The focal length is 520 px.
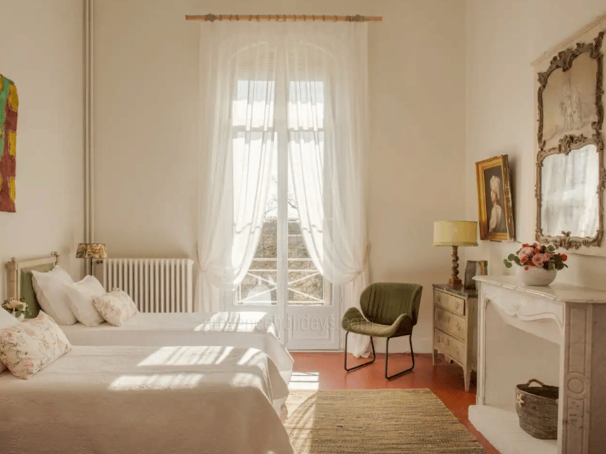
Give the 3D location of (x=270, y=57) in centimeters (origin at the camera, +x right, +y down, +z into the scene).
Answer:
(-39, -201, 620)

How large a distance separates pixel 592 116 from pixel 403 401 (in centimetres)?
268

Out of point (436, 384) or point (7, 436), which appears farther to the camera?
point (436, 384)

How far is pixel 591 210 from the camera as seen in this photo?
142 inches

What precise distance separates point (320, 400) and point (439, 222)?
2.28 m

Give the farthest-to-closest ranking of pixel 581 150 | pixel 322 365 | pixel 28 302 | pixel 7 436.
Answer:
pixel 322 365
pixel 28 302
pixel 581 150
pixel 7 436

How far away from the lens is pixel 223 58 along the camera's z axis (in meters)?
6.11

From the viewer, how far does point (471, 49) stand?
6.12 m

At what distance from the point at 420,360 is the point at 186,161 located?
3.57 meters

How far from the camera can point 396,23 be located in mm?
6268

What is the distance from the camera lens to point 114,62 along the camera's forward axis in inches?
243

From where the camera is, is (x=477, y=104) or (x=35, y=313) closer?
(x=35, y=313)

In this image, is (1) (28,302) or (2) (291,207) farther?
(2) (291,207)

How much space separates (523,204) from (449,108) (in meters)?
1.93

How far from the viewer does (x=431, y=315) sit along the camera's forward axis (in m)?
6.30

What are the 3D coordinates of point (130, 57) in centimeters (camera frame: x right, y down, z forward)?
(-205, -203, 618)

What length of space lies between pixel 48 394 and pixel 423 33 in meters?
5.51

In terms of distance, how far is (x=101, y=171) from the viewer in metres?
6.18

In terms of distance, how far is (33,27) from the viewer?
4.77 m

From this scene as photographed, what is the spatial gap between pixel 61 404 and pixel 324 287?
3.90 m

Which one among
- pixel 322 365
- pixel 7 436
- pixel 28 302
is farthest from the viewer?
pixel 322 365

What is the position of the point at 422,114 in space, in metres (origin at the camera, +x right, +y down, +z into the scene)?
(1.43, -1.35, 6.30)

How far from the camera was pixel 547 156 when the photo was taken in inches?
166
